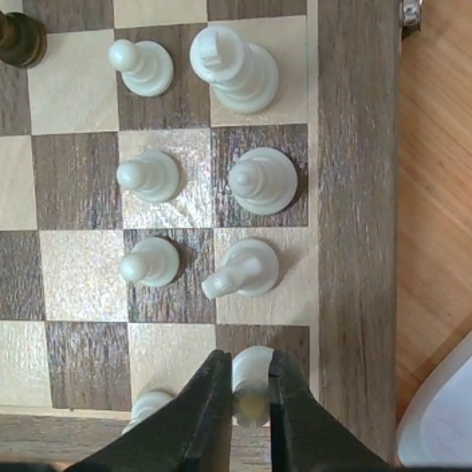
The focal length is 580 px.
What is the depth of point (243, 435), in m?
0.190
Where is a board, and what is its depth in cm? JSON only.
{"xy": [90, 339], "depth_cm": 19.4}
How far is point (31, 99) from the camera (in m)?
0.184
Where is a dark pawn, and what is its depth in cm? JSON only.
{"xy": [7, 31], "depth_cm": 16.4}
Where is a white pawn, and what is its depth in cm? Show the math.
Location: (137, 58)
Endpoints: (138, 94), (143, 42)
Span in the image = sqrt((143 - 138)^2 + (94 - 42)^2) = 52 px
Physical span: about 1.5 cm
Depth = focal length * physical span / span in the image = 580 * 1.5 / 52 = 16.7 cm
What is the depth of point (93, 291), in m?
0.191
